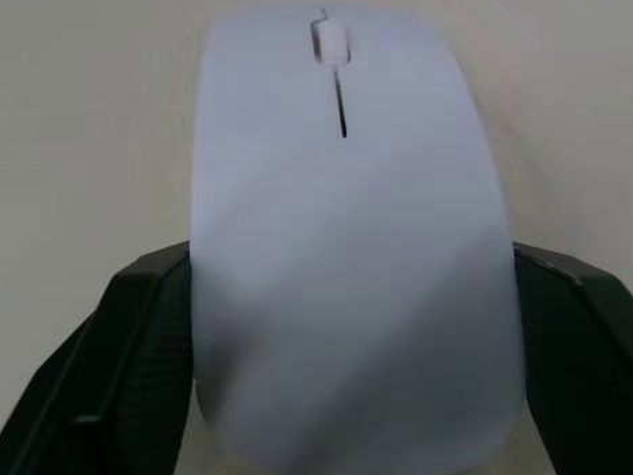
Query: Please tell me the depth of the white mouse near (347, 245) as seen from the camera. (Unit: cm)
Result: 8.4
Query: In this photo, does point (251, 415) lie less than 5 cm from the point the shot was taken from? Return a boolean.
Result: False
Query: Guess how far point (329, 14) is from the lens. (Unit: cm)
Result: 11.5
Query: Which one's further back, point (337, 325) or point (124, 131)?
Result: point (124, 131)
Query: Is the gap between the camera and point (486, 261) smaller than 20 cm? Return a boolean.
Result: True
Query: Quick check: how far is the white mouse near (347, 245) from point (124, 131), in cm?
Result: 7.5
